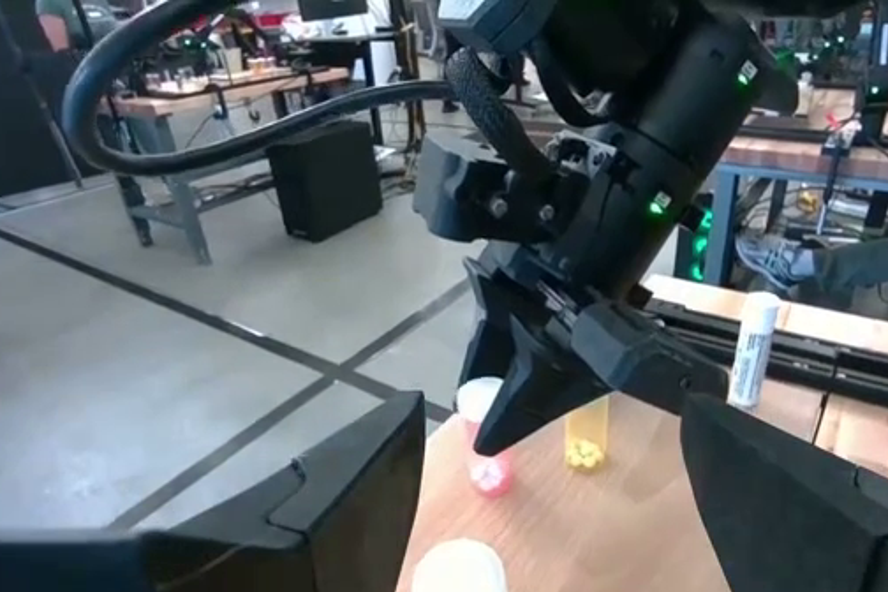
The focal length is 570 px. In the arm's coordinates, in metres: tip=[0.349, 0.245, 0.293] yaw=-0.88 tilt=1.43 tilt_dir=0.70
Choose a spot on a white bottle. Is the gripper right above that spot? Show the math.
White bottle: at (457, 591)
Spot straight below the gripper: below the picture
Error right in the picture ≈ -0.035 m
Error up in the picture ≈ 0.036 m
Picture right, in the arm's axes = (cos(yaw), sin(yaw)) = (cos(-0.88), sin(-0.88)) = (0.637, -0.771)
Picture up, in the arm's axes = (-sin(yaw), cos(yaw)) = (0.771, 0.637)
Move = error right × picture right + error up × picture up = -0.035 × (0.637, -0.771) + 0.036 × (0.771, 0.637) = (0.005, 0.050) m
New position = tip + move = (0.349, 0.245) + (0.005, 0.050) = (0.354, 0.295) m
Distance to move = √(0.005² + 0.050²) = 0.050 m
Lined up (within 0.02 m)? 0.050 ≥ 0.02, so no
